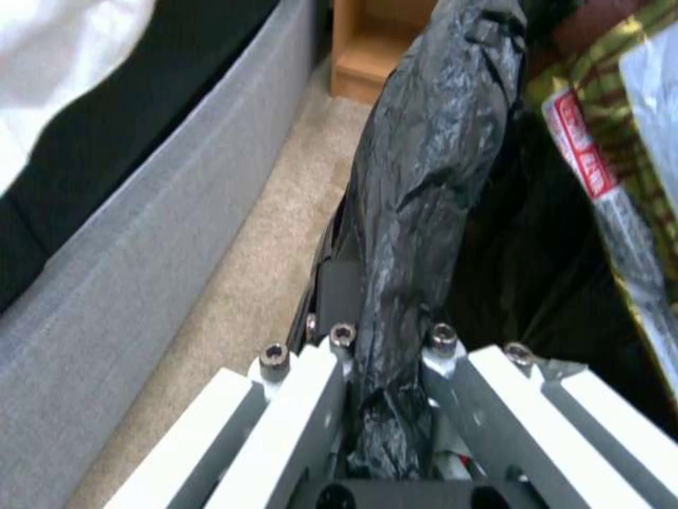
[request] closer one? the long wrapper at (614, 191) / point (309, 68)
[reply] long wrapper at (614, 191)
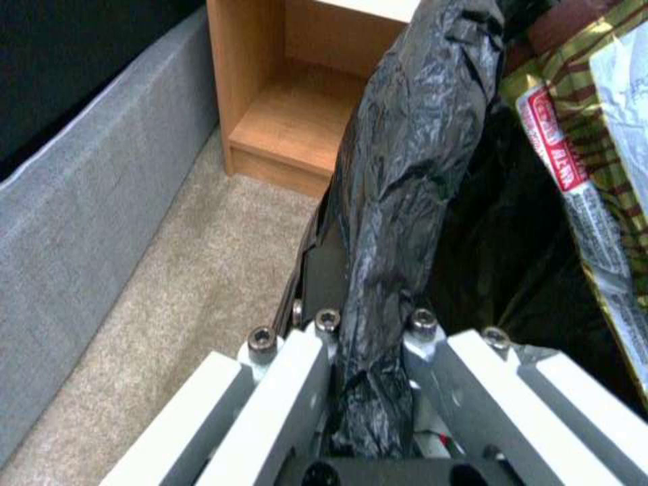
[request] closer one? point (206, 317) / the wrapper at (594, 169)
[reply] wrapper at (594, 169)
